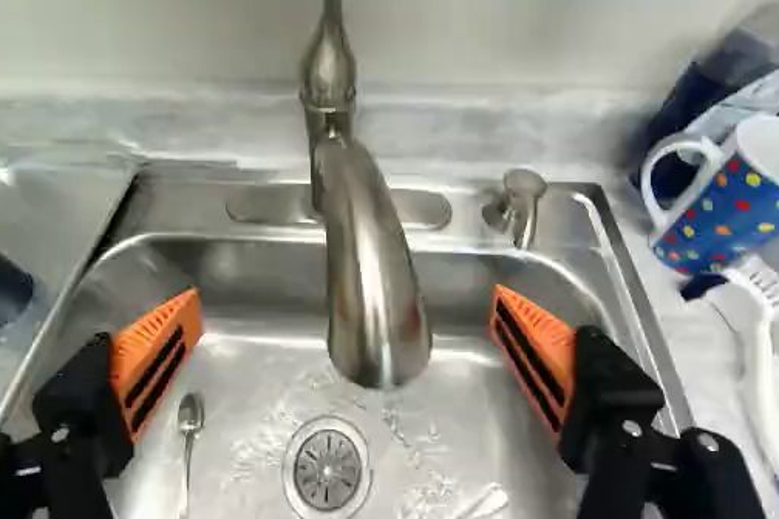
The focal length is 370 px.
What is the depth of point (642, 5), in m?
0.333
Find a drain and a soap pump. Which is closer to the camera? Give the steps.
Drain: pixel (326, 468), depth ≈ 46.9 cm
Soap pump: pixel (520, 203), depth ≈ 37.7 cm
Compare the depths: 37.7 < 46.9
Closer to the camera: soap pump
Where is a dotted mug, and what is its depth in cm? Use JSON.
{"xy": [747, 200], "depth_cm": 28.4}
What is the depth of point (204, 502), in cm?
44.9
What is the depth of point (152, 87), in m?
0.433
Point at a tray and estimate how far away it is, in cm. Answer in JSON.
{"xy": [34, 200], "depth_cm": 46.0}
